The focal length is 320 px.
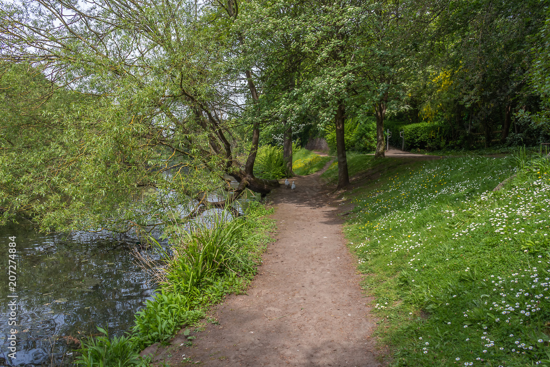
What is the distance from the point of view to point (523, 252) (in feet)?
14.2

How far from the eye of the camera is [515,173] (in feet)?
24.0

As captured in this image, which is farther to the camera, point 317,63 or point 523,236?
point 317,63

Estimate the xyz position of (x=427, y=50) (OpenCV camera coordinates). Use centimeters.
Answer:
(516, -452, 1092)

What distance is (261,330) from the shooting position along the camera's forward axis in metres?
4.46

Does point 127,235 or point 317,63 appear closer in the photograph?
point 127,235

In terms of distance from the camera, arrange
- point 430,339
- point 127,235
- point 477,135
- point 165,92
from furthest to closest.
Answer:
point 477,135
point 127,235
point 165,92
point 430,339

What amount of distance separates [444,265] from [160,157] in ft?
23.2

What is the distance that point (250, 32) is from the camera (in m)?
11.2

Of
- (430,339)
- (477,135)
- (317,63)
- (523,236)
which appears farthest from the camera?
(477,135)

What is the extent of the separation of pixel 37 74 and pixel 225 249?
793 centimetres

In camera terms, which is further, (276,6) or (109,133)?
(276,6)

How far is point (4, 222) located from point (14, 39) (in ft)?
17.1

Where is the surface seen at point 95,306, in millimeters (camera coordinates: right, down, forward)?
(-3627, 2496, 6520)

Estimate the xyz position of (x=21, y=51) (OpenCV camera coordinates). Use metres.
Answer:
(-7.00, -3.63, 8.89)

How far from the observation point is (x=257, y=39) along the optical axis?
1109cm

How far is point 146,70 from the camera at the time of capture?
8.59 metres

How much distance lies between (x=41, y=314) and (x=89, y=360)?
125 inches

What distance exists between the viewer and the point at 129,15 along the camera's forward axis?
34.4 feet

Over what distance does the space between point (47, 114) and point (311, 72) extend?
9875mm

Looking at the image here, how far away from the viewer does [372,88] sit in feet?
35.2

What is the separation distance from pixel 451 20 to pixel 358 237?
312 inches

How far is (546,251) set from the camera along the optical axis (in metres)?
4.08
